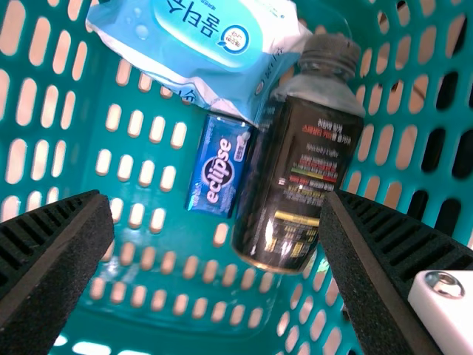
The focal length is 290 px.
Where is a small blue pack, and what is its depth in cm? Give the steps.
Pixel: (219, 168)
Edges: (208, 212), (232, 118)
Apparent size = sqrt((232 - 208)^2 + (212 - 118)^2) = 97 px
Real size ≈ 7.5 cm
Distance from the camera = focal length * real size / apparent size = 290 * 7.5 / 97 = 22.4 cm
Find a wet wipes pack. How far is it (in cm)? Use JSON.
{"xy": [214, 33], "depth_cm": 19.1}
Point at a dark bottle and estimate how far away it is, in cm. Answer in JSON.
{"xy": [299, 177], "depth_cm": 18.6}
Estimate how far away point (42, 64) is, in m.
0.162
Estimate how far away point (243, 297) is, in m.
0.265
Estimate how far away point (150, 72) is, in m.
0.197
